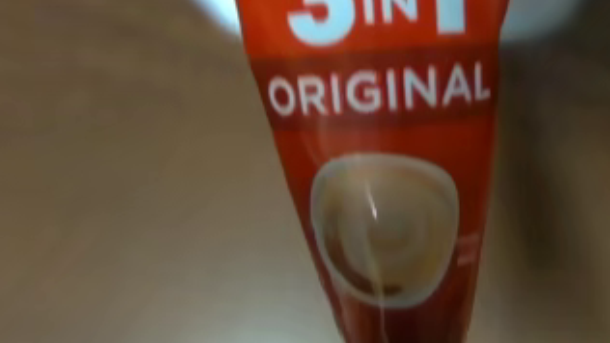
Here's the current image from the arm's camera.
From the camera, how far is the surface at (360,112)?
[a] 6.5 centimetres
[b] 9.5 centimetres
a

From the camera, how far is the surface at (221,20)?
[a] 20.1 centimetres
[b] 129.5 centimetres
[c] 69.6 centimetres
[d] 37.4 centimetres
a

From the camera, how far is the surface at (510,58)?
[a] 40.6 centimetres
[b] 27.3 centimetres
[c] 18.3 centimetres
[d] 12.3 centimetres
c

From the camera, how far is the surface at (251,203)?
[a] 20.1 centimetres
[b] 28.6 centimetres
a

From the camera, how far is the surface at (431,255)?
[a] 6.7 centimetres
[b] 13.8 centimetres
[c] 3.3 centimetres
a

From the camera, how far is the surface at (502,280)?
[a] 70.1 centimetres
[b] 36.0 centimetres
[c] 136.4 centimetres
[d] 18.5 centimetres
d

